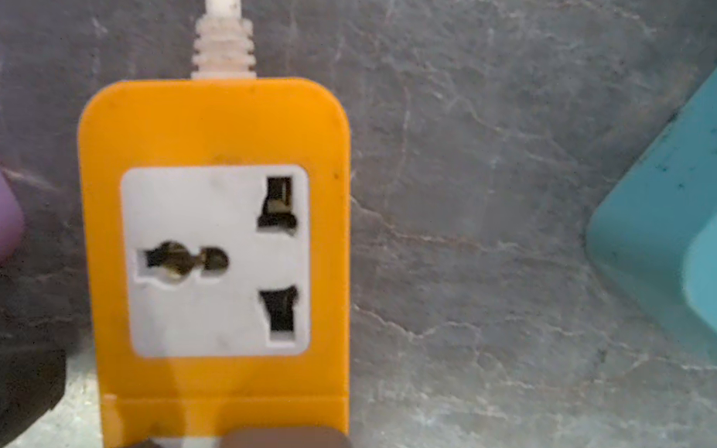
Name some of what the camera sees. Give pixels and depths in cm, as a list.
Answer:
- free socket (213, 261): 9.7 cm

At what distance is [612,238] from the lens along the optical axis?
128 mm

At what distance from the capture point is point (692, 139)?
12.4 cm

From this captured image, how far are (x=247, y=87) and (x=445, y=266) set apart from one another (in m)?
0.068

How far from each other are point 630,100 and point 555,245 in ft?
0.118

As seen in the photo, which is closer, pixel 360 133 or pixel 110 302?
pixel 110 302

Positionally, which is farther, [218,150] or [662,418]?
[662,418]

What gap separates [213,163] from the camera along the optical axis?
91 millimetres

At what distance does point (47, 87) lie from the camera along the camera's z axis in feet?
0.366

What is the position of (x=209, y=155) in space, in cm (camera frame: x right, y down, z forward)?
(-2.7, -1.2, 9.0)

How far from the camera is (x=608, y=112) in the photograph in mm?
132

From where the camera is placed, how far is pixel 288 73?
119 mm

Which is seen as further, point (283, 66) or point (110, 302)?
point (283, 66)

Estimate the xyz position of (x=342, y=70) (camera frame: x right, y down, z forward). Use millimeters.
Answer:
(-4, -33, 121)

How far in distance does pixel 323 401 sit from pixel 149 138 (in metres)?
0.057

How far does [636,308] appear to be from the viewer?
143 mm

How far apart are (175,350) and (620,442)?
0.119m

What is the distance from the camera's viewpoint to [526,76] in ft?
0.418
